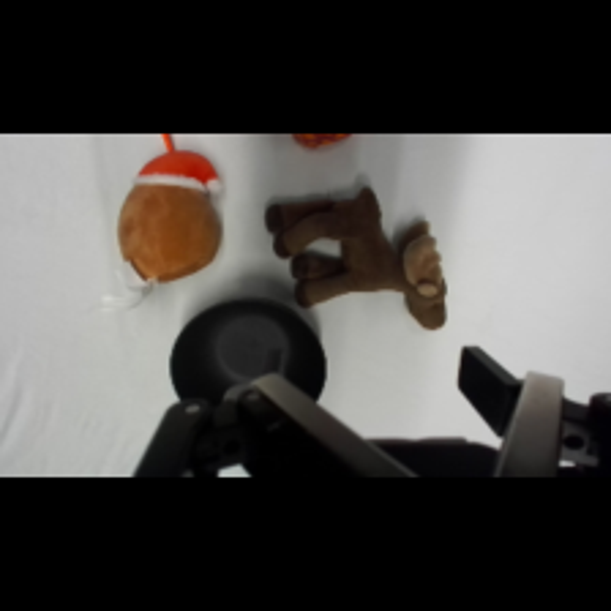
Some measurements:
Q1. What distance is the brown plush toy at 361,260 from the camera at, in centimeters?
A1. 35.8 cm.

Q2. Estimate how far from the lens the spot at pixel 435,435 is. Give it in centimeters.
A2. 50.4 cm from the camera.

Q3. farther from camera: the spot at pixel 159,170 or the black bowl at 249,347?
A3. That's the black bowl at 249,347.

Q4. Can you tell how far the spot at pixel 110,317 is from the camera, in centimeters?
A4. The depth is 40.2 cm.

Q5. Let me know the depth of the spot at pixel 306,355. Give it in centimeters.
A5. Depth: 40.9 cm.

